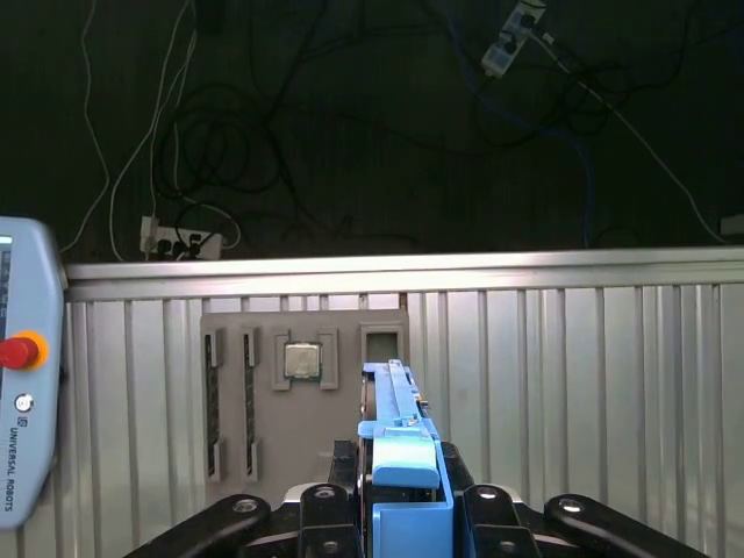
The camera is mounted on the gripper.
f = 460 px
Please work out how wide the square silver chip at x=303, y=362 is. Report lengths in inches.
Approx. 1.3 in.
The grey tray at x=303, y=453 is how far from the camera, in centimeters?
Approx. 45.4 cm.
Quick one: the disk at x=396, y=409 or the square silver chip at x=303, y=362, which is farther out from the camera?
The square silver chip.
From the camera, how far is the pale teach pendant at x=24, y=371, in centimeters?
Approx. 42.5 cm.
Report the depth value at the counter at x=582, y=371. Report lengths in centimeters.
Approx. 46.1 cm.
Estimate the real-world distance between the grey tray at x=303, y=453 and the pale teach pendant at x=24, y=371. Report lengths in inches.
Approx. 10.7 in.
